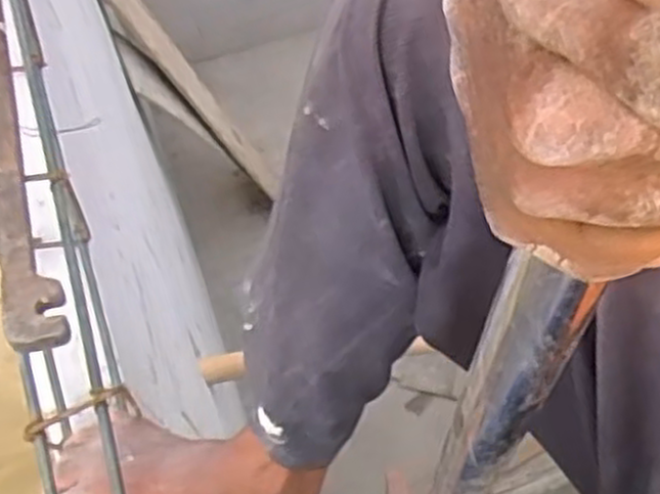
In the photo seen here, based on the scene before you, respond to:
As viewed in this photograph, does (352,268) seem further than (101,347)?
No

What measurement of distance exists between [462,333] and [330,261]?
0.290 ft

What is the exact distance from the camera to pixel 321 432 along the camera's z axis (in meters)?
0.551

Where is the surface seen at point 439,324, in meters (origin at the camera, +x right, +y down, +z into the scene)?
(0.056, 0.040, 0.414)

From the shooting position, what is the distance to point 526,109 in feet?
0.428

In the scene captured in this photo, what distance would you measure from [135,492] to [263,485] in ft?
0.329

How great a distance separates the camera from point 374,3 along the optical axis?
1.206 ft

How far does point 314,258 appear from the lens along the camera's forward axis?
46.6cm

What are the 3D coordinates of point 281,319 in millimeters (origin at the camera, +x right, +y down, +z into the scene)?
(-30, 46, 505)

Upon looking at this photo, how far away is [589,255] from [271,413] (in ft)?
1.370

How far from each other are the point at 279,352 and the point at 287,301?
43 mm

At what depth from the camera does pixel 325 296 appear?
0.474m

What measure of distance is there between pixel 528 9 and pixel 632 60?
1.7 cm

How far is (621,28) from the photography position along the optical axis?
0.114 meters

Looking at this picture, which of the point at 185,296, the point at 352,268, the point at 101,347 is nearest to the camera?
the point at 352,268

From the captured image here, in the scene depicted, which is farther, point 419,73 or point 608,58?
point 419,73

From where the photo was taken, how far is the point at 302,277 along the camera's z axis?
1.570 feet

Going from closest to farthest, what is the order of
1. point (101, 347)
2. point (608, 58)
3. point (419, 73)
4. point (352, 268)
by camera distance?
point (608, 58) → point (419, 73) → point (352, 268) → point (101, 347)

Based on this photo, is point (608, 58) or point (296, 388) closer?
point (608, 58)

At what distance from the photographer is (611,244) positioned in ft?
0.518

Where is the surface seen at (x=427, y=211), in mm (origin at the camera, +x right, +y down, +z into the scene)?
(49, -18, 410)

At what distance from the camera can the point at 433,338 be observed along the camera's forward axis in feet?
1.377
